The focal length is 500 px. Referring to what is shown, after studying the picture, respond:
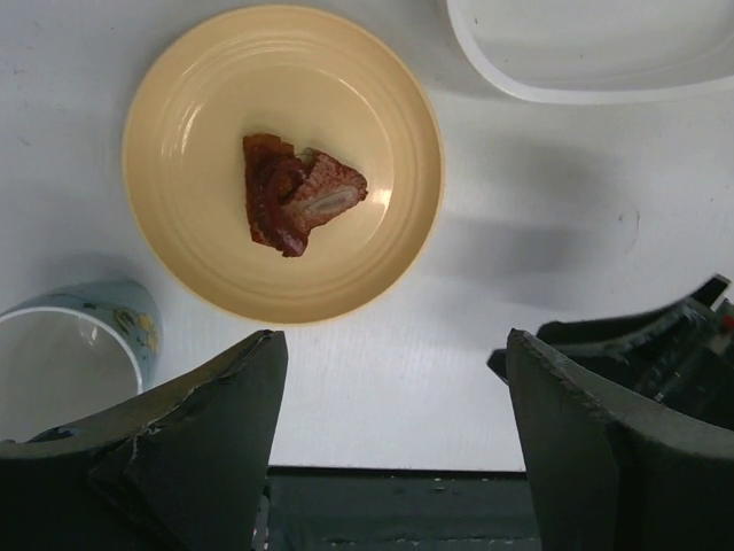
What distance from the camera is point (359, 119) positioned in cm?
33.7

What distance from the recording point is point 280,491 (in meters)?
0.405

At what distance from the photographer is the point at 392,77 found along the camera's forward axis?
1.054ft

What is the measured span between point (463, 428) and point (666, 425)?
0.357m

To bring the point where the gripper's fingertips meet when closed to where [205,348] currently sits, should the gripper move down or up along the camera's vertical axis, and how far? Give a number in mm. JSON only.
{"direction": "down", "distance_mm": 33}

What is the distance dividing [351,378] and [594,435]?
318mm

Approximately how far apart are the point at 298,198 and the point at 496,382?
22.1cm

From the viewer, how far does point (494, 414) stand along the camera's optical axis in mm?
414

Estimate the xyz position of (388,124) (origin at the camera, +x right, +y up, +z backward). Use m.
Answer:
(0.015, 0.102, -0.338)

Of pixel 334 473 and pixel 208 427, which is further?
pixel 334 473

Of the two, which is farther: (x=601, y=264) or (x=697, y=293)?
(x=601, y=264)

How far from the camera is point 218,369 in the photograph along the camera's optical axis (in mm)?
109

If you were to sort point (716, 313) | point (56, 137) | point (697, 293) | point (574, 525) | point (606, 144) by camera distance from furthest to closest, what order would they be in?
point (606, 144)
point (56, 137)
point (697, 293)
point (716, 313)
point (574, 525)

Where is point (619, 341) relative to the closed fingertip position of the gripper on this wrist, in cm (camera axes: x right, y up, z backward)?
(11.7, -1.3, -8.8)

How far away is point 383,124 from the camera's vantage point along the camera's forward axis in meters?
0.338

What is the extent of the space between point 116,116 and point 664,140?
396mm

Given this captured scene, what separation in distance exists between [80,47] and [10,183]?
95 millimetres

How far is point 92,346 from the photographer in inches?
13.88

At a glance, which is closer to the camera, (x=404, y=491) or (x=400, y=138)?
(x=400, y=138)

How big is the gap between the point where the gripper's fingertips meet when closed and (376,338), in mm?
236

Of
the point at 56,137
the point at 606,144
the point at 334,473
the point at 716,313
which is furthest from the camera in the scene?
the point at 334,473

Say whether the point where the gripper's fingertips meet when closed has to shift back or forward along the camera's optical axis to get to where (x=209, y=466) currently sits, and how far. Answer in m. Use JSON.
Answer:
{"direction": "back", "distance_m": 0.056}

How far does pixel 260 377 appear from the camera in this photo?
12.5cm

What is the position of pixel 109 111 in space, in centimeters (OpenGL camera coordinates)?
(-16.1, 10.2, -32.2)

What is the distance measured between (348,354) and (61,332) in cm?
19.1

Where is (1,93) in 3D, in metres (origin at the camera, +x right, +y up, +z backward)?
(-0.219, 0.109, -0.312)

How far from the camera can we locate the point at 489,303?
0.389m
